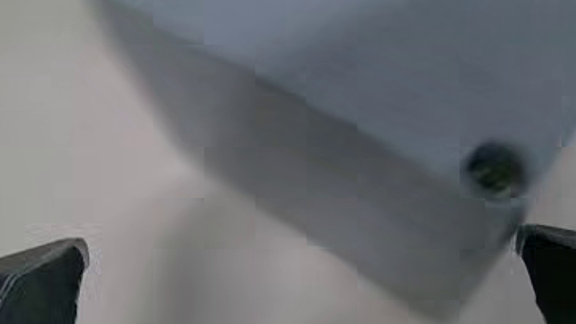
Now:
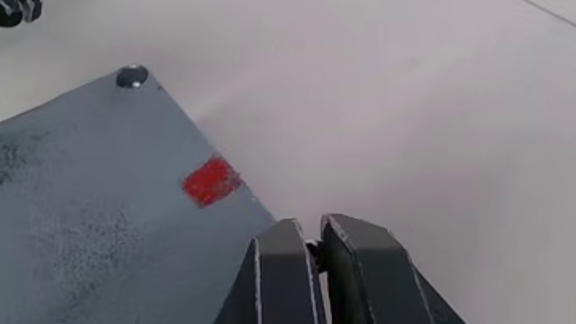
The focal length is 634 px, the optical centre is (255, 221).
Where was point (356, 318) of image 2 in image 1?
on the gripper
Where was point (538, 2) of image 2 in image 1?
out of view
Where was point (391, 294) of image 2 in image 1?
on the gripper
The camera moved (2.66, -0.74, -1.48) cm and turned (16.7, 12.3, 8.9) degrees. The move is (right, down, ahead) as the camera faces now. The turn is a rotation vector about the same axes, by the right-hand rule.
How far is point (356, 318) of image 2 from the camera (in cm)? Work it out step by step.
Match in image 1: it moves with the camera, so can't triangulate
Depth by eye ≈ 7.3 cm
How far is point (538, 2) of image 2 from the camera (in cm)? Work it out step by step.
Match in image 1: out of view, so can't triangulate
Depth by eye ≈ 26.6 cm
